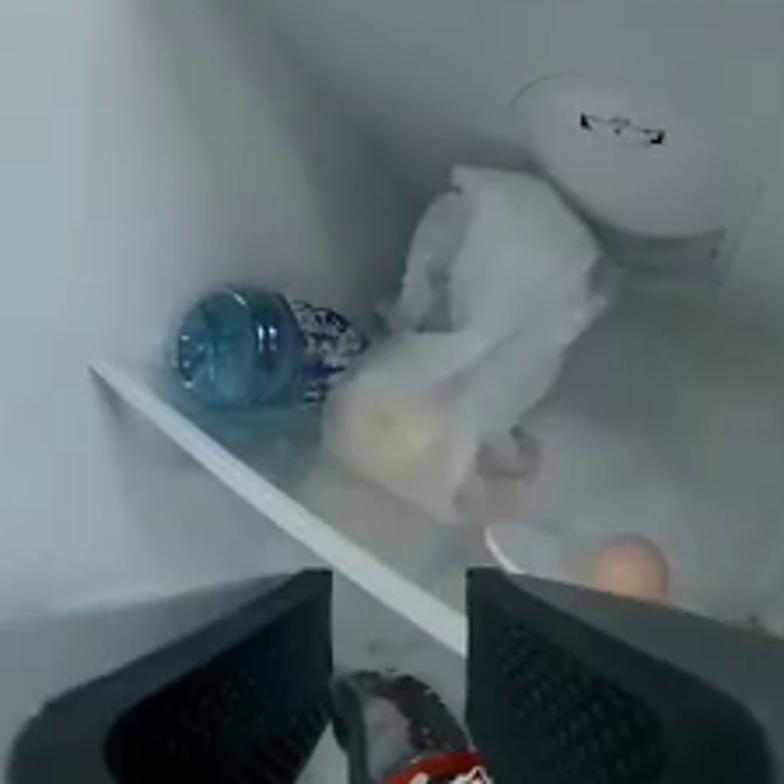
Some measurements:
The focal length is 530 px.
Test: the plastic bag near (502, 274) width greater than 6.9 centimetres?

yes

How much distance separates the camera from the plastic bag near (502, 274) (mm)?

265 millimetres

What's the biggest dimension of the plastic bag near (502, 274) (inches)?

7.4 inches

